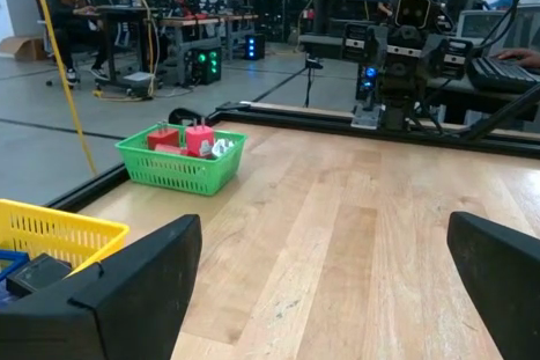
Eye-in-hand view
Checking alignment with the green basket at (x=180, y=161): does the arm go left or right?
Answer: Left
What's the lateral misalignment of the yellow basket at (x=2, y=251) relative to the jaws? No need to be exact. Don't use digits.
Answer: Twenty-eight centimetres to the left
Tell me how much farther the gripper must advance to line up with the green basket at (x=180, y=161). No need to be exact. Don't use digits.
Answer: Thirty-six centimetres
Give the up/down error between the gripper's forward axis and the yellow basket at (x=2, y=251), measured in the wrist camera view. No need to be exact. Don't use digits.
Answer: Fourteen centimetres down
